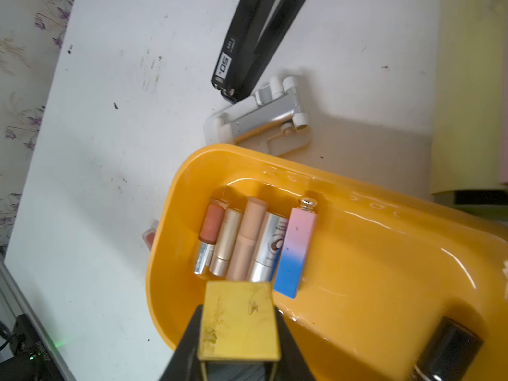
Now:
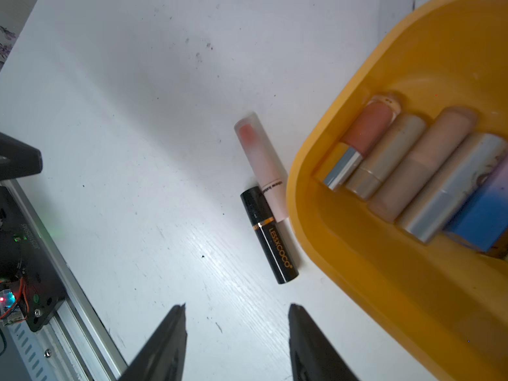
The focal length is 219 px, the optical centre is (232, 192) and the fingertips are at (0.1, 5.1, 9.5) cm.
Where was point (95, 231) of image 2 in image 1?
[83, 335]
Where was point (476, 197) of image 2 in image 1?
[278, 259]
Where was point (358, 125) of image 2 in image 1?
[205, 223]
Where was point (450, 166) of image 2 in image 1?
[258, 241]
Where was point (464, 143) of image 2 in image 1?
[262, 222]
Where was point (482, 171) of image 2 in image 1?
[272, 240]
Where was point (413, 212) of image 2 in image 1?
[248, 280]
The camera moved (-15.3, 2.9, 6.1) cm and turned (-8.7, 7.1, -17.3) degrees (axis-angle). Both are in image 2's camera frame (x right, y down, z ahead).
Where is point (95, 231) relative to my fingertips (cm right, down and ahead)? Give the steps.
In image 1: (83, 335)
Lens distortion: small
With the camera's turn undone = (83, 335) rotated by (8.7, -7.1, 17.3) degrees = (19, 250)
Disparity in x = 19 - 95 = -76 px
Pixels from centre = 19 - 232 = -213 px
Depth = (focal length × move right - pixels from centre × move ahead) / disparity = (219 × (-15.3) - (-213) × 6.1) / (-76) = (-3350.7 - (-1299.3)) / (-76) = -2051.4 / (-76) = 27.0 cm
Right of the camera ≈ -17.1 cm
Down from the camera ≈ 4.4 cm
Offset = (right, down, depth) - fingertips = (-17.1, 4.4, 27.0) - (0.1, 5.1, 9.5) = (-17.2, -0.7, 17.5) cm
Between the fingers? no
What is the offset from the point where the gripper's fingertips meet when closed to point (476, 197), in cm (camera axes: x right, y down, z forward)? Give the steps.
In image 1: (278, 259)
Lens distortion: small
With the camera's turn undone = (278, 259) rotated by (8.7, -7.1, 17.3) degrees = (233, 230)
Disparity in x = 233 - 476 = -243 px
Pixels from centre = 233 - 232 = 1 px
Depth = (focal length × move right - pixels from centre × move ahead) / disparity = (219 × (-15.3) - 1 × 6.1) / (-243) = (-3350.7 - 6.1) / (-243) = -3356.8 / (-243) = 13.8 cm
Right of the camera = (x - centre x) × depth / focal length = (476 - 232) × 13.8 / 219 = 15.4 cm
Down from the camera = (y - centre y) × depth / focal length = (197 - 192) × 13.8 / 219 = 0.3 cm
Offset = (right, down, depth) - fingertips = (15.4, 0.3, 13.8) - (0.1, 5.1, 9.5) = (15.3, -4.8, 4.3) cm
Between the fingers? no
